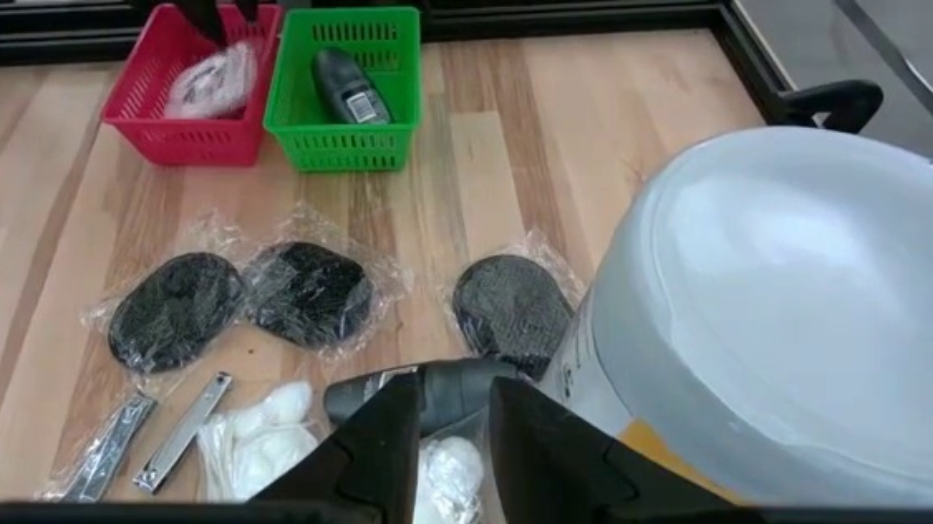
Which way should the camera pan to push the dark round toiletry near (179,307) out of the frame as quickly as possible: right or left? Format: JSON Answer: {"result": "right"}
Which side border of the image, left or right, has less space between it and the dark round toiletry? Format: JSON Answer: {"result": "left"}
